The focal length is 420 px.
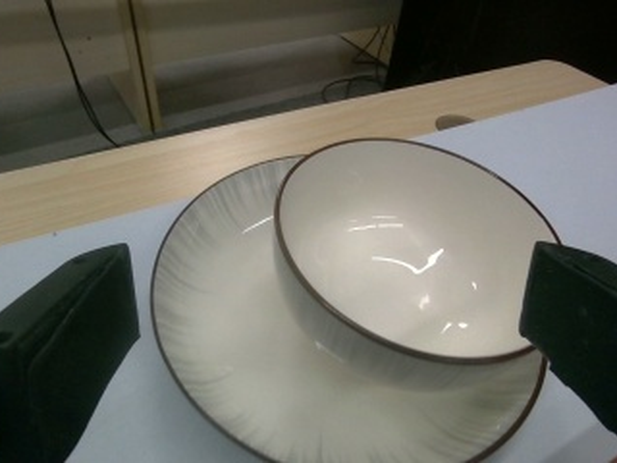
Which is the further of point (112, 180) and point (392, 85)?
point (392, 85)

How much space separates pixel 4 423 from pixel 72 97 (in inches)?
70.88

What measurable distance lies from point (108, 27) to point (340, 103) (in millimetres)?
1068

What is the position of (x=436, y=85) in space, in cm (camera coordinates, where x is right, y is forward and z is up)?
(14.0, 46.5, 16.0)

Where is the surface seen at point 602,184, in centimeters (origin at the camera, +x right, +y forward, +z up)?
(22.4, 32.8, 3.6)

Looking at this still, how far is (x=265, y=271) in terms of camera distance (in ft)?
0.754

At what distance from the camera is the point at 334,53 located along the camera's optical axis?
2045 mm

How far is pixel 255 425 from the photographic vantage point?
0.574 ft

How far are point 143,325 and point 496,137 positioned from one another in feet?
1.021

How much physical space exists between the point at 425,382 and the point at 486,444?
4.1cm

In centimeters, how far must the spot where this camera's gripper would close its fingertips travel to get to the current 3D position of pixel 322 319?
3.2

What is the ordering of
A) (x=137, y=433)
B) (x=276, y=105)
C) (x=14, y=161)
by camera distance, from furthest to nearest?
1. (x=276, y=105)
2. (x=14, y=161)
3. (x=137, y=433)

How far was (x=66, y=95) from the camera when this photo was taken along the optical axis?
1.547 meters

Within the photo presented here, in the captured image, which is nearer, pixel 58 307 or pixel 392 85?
pixel 58 307

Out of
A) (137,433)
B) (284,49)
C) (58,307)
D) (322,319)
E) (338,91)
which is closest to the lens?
(58,307)

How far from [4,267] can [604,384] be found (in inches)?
10.06

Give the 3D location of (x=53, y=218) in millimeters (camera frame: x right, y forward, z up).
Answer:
(-173, 273, 9)

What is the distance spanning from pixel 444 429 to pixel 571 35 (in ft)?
3.604

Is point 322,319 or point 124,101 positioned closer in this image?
point 322,319

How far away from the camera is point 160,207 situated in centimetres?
25.9

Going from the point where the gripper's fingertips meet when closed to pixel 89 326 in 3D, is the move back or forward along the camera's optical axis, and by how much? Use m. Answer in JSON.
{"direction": "back", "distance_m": 0.043}

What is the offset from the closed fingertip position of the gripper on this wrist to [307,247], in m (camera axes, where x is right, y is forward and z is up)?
(-0.005, 0.077, 0.000)

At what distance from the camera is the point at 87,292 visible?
7.1 cm

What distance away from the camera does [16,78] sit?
110.9 cm

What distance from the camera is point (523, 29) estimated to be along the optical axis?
3.547 ft

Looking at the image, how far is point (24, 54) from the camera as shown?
3.557 feet

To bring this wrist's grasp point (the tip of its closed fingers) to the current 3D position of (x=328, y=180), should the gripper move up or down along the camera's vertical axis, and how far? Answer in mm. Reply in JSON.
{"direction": "up", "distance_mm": 31}
